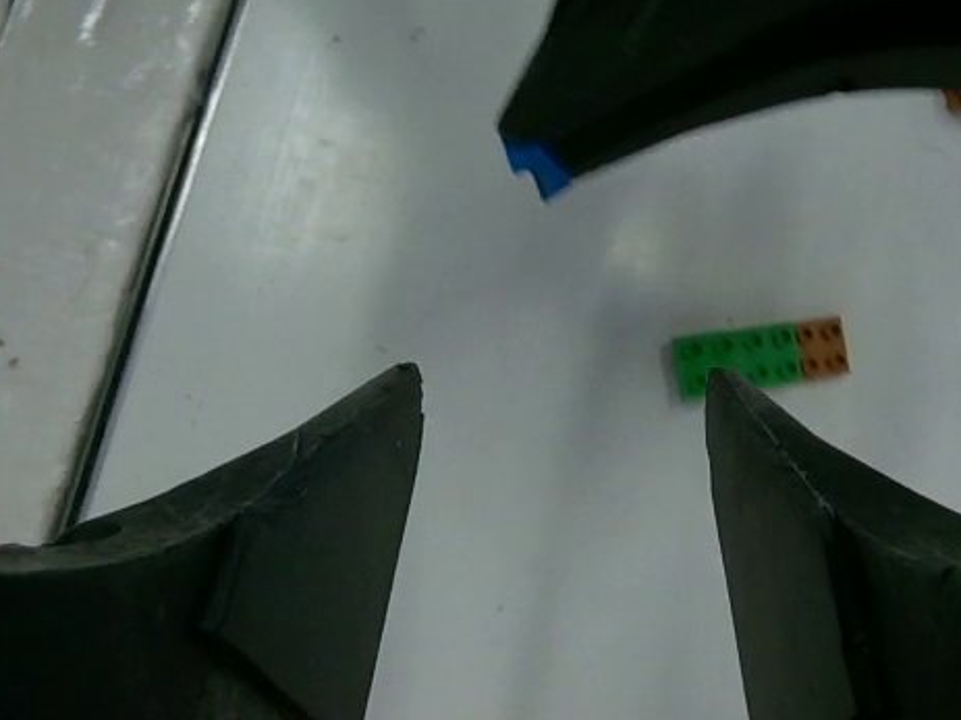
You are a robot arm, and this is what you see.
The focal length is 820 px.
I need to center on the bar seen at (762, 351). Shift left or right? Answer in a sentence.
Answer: Aligning the TCP with the bar seen at (762, 351) requires a shift to the right.
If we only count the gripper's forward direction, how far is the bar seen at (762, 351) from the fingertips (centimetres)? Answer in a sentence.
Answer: The remaining forward travel before the fingers are even with the bar seen at (762, 351) is 16.0 centimetres.
